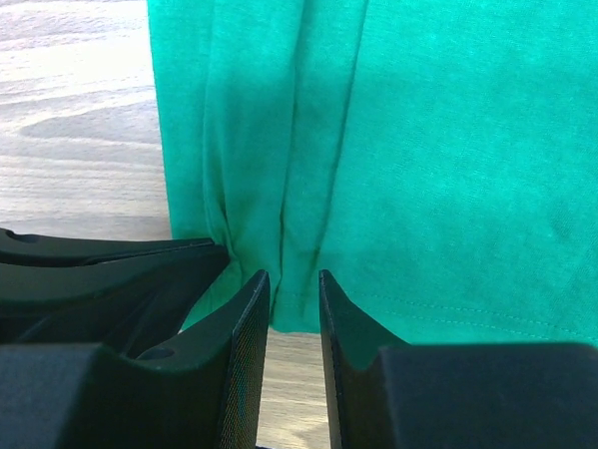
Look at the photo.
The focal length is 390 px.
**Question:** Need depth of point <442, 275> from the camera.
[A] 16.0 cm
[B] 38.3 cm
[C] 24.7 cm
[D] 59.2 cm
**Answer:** A

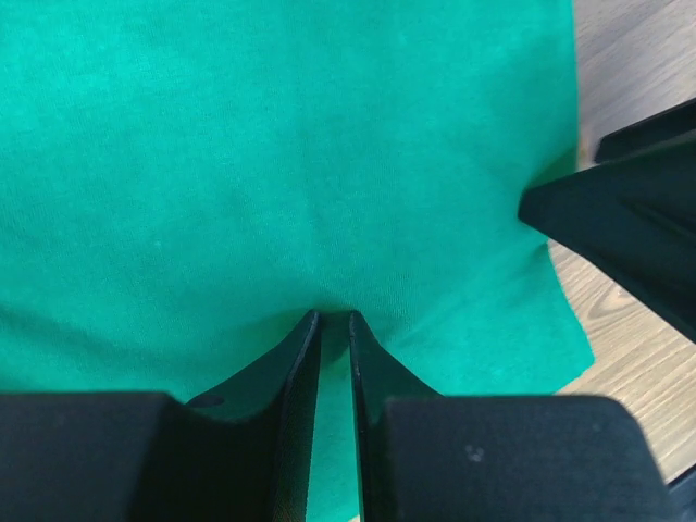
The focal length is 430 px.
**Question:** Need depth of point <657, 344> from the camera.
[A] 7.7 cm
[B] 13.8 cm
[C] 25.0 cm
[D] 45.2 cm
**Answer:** C

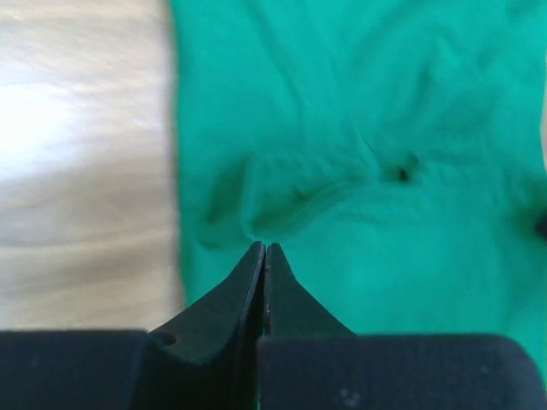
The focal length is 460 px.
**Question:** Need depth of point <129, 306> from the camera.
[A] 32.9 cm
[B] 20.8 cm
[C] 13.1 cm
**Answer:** B

